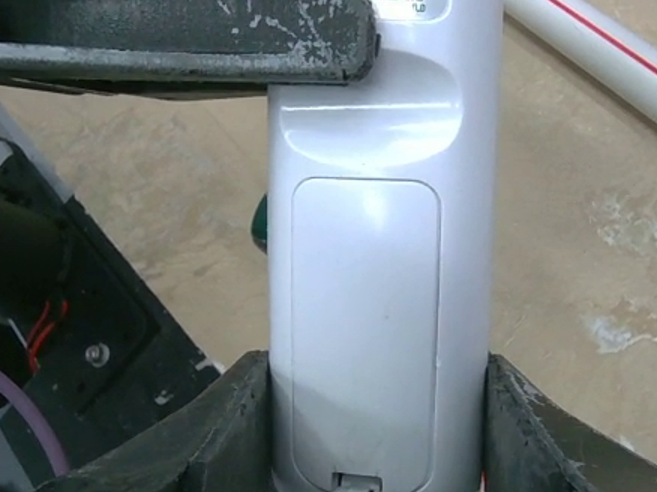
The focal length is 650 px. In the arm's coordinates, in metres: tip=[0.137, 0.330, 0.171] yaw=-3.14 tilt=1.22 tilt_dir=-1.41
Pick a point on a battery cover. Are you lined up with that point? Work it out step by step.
Battery cover: at (365, 323)
Where the gripper would land if lowered vertically: (381, 371)
Gap right in the image ≈ 0.010 m, after correcting for the viewing angle (in raw pixels, the point is left of the landing spot)
Gap up in the image ≈ 0.003 m
Image right, in the arm's axes = (cos(yaw), sin(yaw)) = (cos(-3.14), sin(-3.14)) = (-1.000, -0.002)
Image up, in the arm's axes = (-sin(yaw), cos(yaw)) = (0.002, -1.000)
Move = gap right × image right + gap up × image up = 0.010 × (-1.000, -0.002) + 0.003 × (0.002, -1.000) = (-0.010, -0.003) m
New position = tip + move = (0.137, 0.330) + (-0.010, -0.003) = (0.127, 0.327) m
Distance to move = √((-0.010)² + (-0.003)²) = 0.010 m
Lined up (within 0.02 m)? 0.010 < 0.02, so yes
